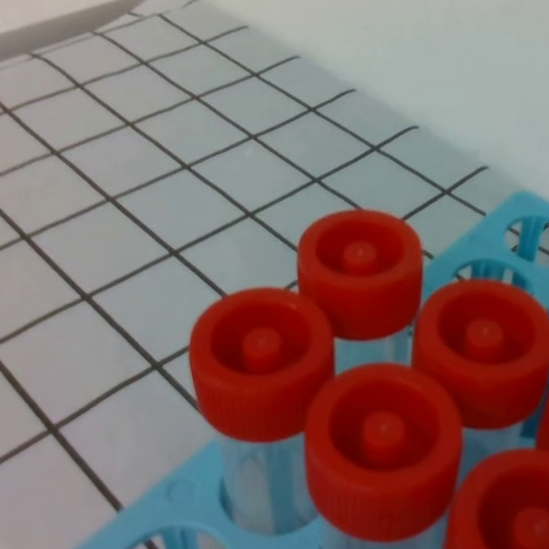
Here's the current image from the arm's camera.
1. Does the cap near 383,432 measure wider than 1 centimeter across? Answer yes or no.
Yes.
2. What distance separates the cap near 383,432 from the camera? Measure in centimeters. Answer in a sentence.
The range from the camera to the cap near 383,432 is 13.6 centimeters.
